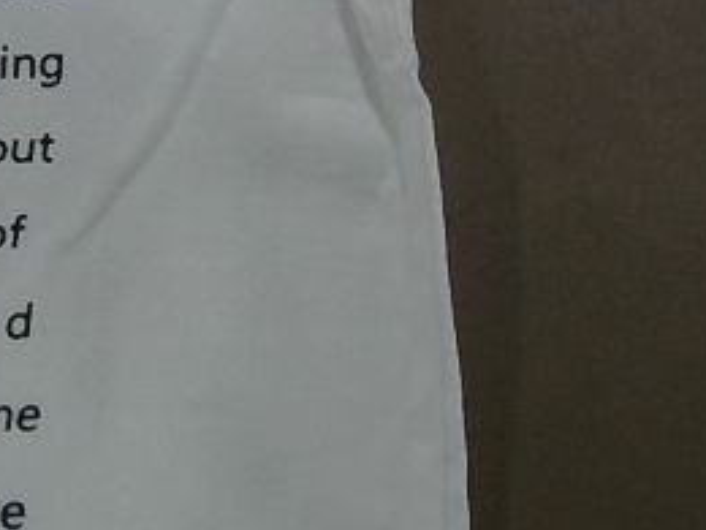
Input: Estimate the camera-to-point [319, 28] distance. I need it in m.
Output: 0.317
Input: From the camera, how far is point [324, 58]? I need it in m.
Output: 0.315
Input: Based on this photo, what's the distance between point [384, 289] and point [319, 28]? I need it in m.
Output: 0.070
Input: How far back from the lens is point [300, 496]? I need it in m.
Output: 0.288
